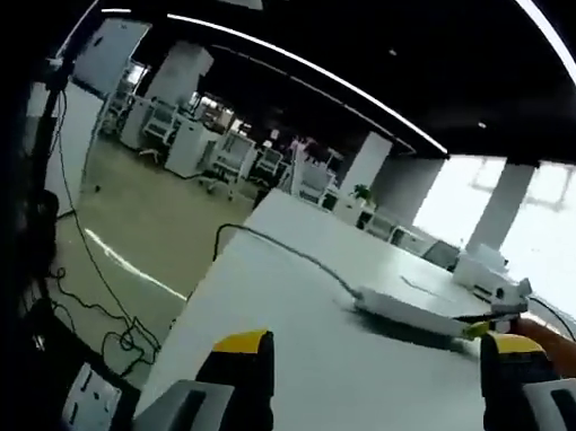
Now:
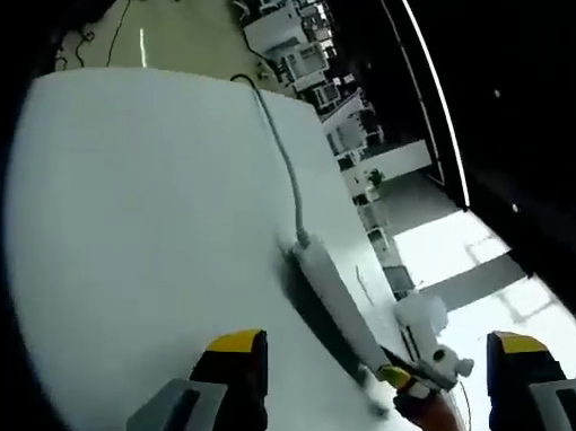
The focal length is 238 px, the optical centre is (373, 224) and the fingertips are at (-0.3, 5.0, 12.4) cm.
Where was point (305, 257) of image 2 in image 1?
[367, 304]
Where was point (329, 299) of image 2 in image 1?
[403, 316]
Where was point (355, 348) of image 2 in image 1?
[440, 332]
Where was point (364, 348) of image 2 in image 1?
[445, 327]
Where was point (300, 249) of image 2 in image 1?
[361, 302]
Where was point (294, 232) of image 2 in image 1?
[349, 295]
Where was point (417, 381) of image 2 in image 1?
[496, 322]
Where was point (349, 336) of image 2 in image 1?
[431, 328]
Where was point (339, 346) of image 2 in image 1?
[430, 338]
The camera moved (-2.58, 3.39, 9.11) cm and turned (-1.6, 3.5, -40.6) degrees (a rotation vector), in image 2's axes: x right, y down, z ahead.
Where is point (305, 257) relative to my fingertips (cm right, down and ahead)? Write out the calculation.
Match in image 1: (367, 304)
Lens distortion: too large to triangulate
Depth by eye: about 20.4 cm
Right of the camera: about -6.0 cm
Down from the camera: about 2.9 cm
From the fingertips = (right, down, depth) - fingertips = (-6.0, 2.9, 20.4) - (-0.3, 5.0, 12.4) = (-5.7, -2.1, 8.0) cm
Between the fingers? no
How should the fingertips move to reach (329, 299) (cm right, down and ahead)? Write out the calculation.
Match in image 1: (403, 316)
Lens distortion: small
Without the rotation = (403, 316) rotated by (1.6, -3.5, 40.6) degrees = (325, 302)
Parallax in x = 325 - 329 = -4 px, too small to triangulate
Depth by eye: about 21.4 cm
Right of the camera: about -4.2 cm
Down from the camera: about 7.1 cm
From the fingertips = (right, down, depth) - fingertips = (-4.2, 7.1, 21.4) - (-0.3, 5.0, 12.4) = (-3.9, 2.1, 9.0) cm
Between the fingers? no
